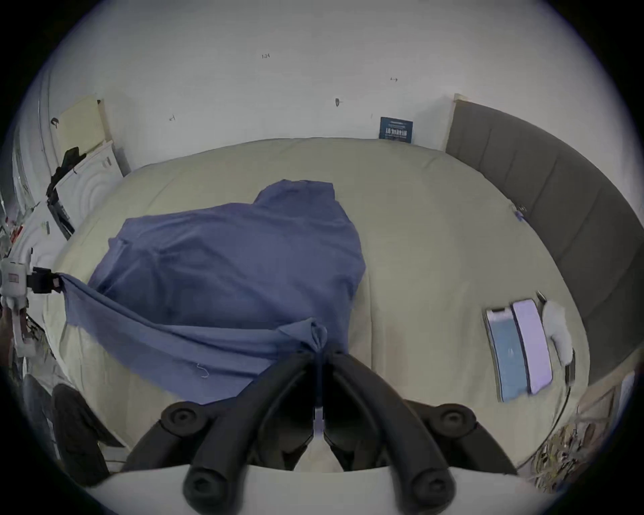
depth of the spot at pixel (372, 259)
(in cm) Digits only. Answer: 28.0
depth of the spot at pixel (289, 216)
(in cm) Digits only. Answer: 31.8
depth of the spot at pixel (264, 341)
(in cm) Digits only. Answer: 16.8
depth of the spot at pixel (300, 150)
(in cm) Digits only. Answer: 64.8
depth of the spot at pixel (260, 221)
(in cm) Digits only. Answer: 31.1
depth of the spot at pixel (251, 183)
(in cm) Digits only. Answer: 45.7
